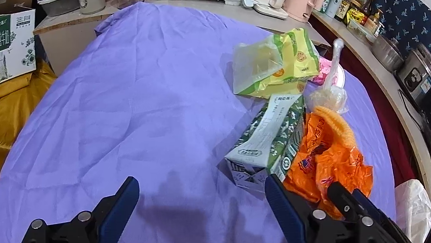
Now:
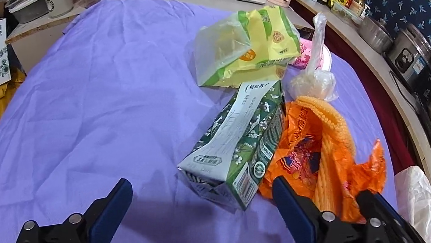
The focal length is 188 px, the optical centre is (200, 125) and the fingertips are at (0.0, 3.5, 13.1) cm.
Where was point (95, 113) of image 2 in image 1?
[145, 109]
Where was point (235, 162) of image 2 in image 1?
[272, 154]
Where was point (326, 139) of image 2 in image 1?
[335, 146]
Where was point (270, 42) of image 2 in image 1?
[294, 61]
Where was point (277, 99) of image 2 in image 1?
[300, 110]
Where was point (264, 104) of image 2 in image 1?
[291, 113]
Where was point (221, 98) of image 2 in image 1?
[253, 106]
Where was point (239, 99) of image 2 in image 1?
[270, 107]
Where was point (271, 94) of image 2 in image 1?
[296, 106]
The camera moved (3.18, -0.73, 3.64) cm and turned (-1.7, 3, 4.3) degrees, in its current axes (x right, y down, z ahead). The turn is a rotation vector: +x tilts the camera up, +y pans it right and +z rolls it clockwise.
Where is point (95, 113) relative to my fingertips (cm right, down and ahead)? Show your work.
In image 1: (145, 109)
Lens distortion: too large to triangulate
Depth ≈ 17.6 cm
Right of the camera ≈ -11.2 cm
Down from the camera ≈ -1.3 cm
From the fingertips = (right, down, depth) - fingertips = (-11.2, -1.3, 17.6) - (0.0, 3.5, 13.1) = (-11.2, -4.8, 4.5) cm
Would closing now pinch that exact spot? no
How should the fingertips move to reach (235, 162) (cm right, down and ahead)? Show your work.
In image 1: (272, 154)
Lens distortion: too large to triangulate
Depth ≈ 11.4 cm
Right of the camera = (x - centre x) · depth / focal length = (235 - 200) · 11.4 / 188 = 2.1 cm
Down from the camera = (y - centre y) · depth / focal length = (162 - 125) · 11.4 / 188 = 2.2 cm
From the fingertips = (right, down, depth) - fingertips = (2.1, 2.2, 11.4) - (0.0, 3.5, 13.1) = (2.1, -1.3, -1.7) cm
Would closing now pinch that exact spot? maybe
